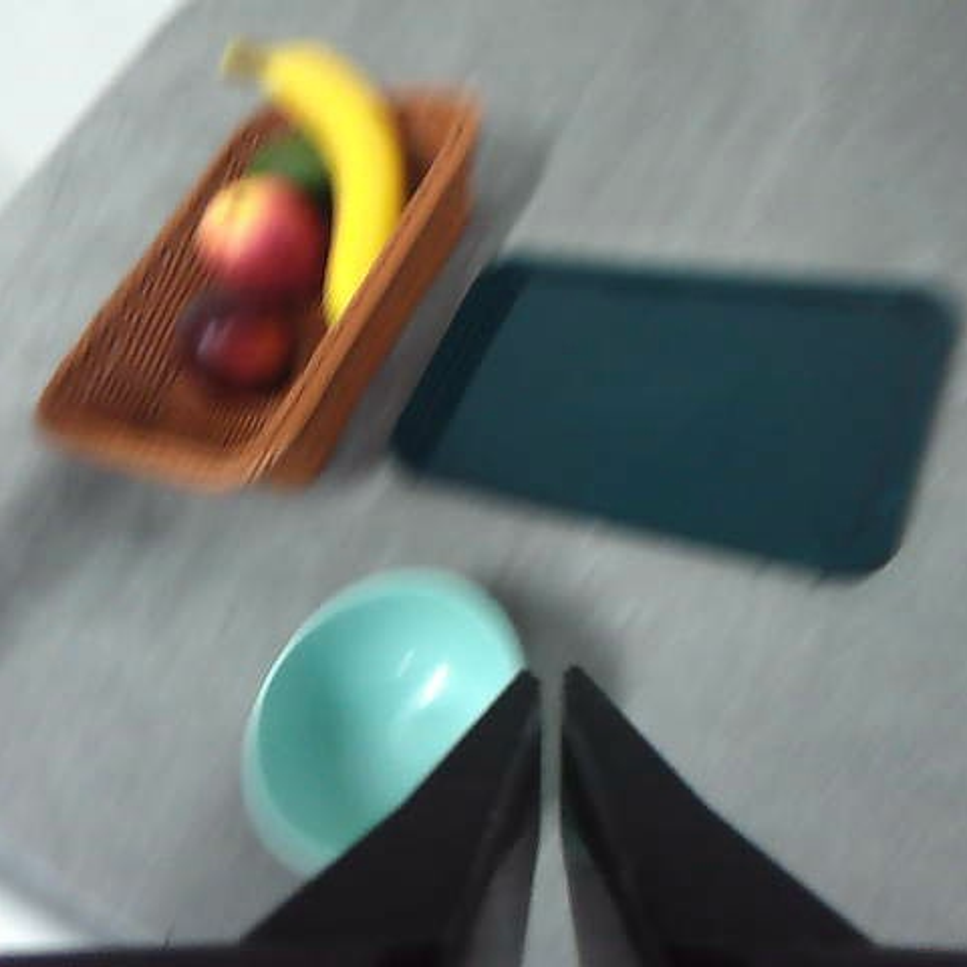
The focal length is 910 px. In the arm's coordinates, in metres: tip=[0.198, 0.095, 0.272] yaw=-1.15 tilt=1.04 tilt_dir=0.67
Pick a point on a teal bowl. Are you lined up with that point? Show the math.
Teal bowl: pixel (385, 706)
Spot straight below the gripper: (815, 962)
Error right in the image: about -0.173 m
Error up in the image: about 0.108 m
Image right, in the arm's axes = (cos(yaw), sin(yaw)) = (cos(-1.15), sin(-1.15)) = (0.408, -0.913)
Image up, in the arm's axes = (-sin(yaw), cos(yaw)) = (0.913, 0.408)
Move = error right * image right + error up * image up = -0.173 * (0.408, -0.913) + 0.108 * (0.913, 0.408) = (0.028, 0.202) m
Goal = tip + move = (0.198, 0.095) + (0.028, 0.202) = (0.226, 0.297) m
Length of the move = sqrt(0.028^2 + 0.202^2) = 0.204 m
Lined up (within 0.02 m)? 0.204 >= 0.02, so no
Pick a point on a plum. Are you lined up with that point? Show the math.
Plum: pixel (244, 343)
Spot straight below the gripper: (815, 962)
Error right in the image: about -0.257 m
Error up in the image: about 0.313 m
Image right, in the arm's axes = (cos(yaw), sin(yaw)) = (cos(-1.15), sin(-1.15)) = (0.408, -0.913)
Image up, in the arm's axes = (-sin(yaw), cos(yaw)) = (0.913, 0.408)
Move = error right * image right + error up * image up = -0.257 * (0.408, -0.913) + 0.313 * (0.913, 0.408) = (0.181, 0.362) m
Goal = tip + move = (0.198, 0.095) + (0.181, 0.362) = (0.379, 0.457) m
Length of the move = sqrt(0.181^2 + 0.362^2) = 0.405 m
Lined up (within 0.02 m)? 0.405 >= 0.02, so no
